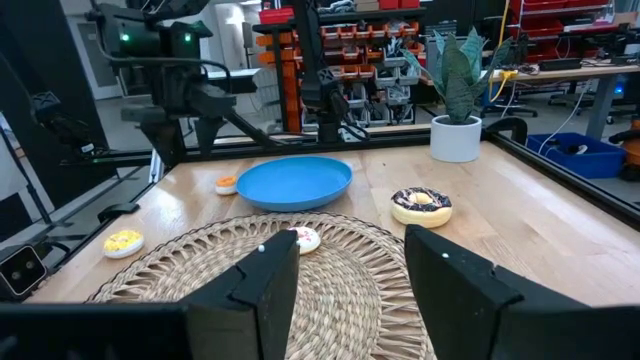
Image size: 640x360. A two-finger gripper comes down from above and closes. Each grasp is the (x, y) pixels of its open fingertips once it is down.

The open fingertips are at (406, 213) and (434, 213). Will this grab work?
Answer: No

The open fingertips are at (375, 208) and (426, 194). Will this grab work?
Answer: No

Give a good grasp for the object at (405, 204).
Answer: [[387, 211], [454, 216]]

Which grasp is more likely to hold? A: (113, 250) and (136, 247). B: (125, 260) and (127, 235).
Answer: B

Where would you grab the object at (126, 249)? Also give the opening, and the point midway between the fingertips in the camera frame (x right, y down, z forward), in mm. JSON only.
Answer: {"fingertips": [[96, 258], [152, 238]], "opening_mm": 66, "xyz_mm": [-260, 82, 425]}

